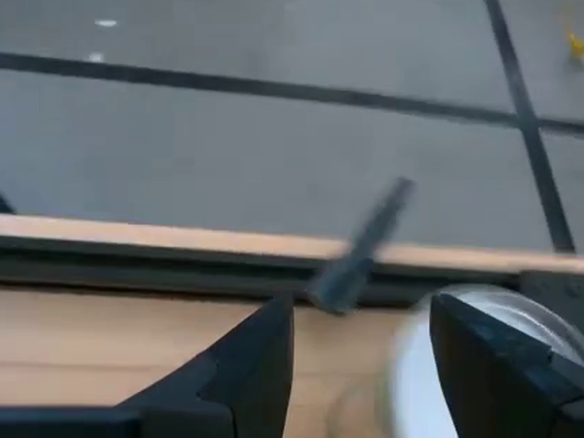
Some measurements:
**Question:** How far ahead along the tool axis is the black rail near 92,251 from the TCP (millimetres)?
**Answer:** About 105 millimeters

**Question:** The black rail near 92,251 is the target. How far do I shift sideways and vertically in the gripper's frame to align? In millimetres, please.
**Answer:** 123 millimeters left, then 29 millimeters down

